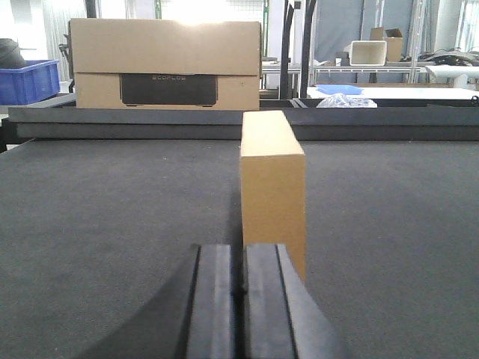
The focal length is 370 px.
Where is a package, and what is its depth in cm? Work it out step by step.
Position in the image: (273, 197)
Edge pixels: (241, 195), (304, 195)
Apparent span = 304 - 241 = 63 px
Actual span ≈ 5.3 cm
Depth = focal length · actual span / apparent span = 370 · 5.3 / 63 = 31.1 cm
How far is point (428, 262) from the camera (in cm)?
42.6
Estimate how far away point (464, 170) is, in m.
0.73
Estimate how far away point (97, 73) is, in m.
0.94
